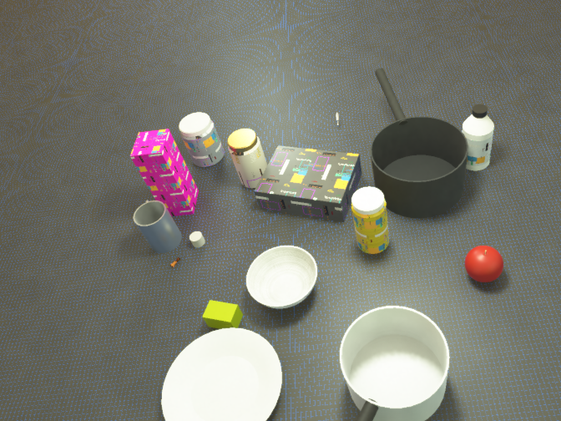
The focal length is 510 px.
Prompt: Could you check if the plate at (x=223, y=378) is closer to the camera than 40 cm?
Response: no

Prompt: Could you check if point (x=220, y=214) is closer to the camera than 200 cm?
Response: yes

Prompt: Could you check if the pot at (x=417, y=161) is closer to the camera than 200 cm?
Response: yes

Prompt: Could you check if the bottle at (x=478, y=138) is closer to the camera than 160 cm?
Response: yes

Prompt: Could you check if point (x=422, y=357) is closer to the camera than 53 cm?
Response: no

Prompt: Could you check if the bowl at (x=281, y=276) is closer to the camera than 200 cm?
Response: yes

